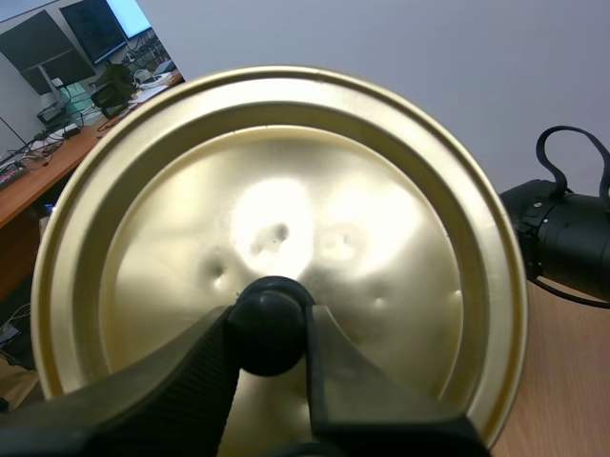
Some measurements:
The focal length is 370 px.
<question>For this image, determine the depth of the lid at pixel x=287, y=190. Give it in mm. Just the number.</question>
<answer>154</answer>
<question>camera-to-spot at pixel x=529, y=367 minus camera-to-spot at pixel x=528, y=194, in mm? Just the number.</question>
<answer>150</answer>
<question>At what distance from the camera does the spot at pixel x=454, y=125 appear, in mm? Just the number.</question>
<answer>476</answer>
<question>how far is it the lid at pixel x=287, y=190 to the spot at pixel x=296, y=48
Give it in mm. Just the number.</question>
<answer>371</answer>
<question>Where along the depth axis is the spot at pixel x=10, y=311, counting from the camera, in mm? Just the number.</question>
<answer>2012</answer>
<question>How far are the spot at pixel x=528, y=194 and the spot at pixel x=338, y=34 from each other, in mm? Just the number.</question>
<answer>287</answer>
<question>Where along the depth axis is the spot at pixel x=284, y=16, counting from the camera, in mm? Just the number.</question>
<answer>435</answer>
